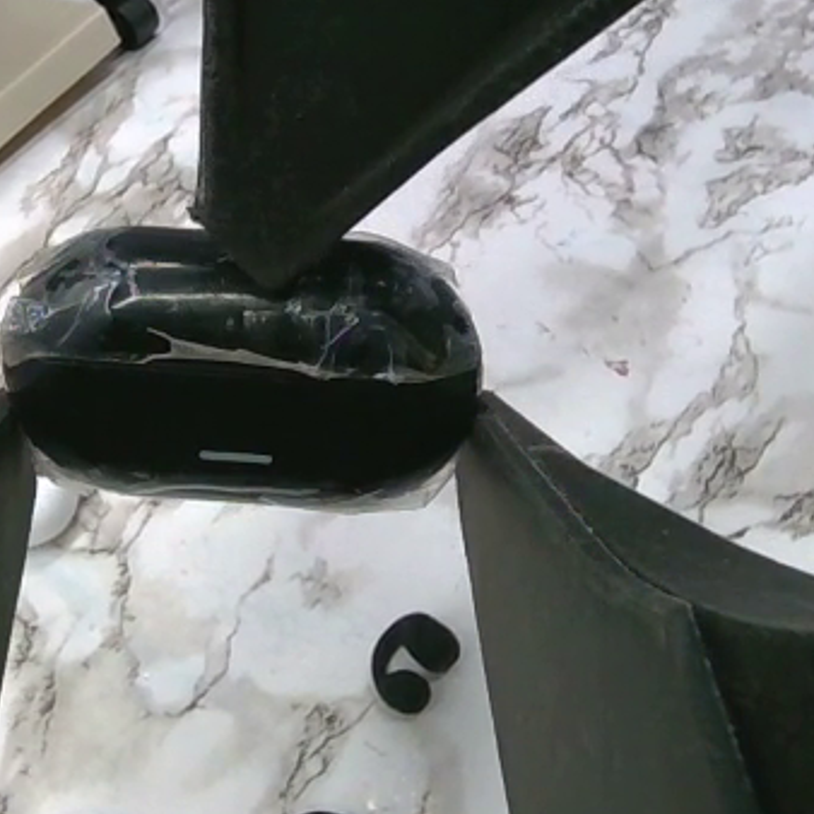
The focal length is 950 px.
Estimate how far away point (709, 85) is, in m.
0.429
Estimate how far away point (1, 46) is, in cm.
49.1
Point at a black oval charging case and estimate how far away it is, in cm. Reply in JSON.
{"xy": [162, 376], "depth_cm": 12.2}
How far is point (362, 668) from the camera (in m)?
0.273
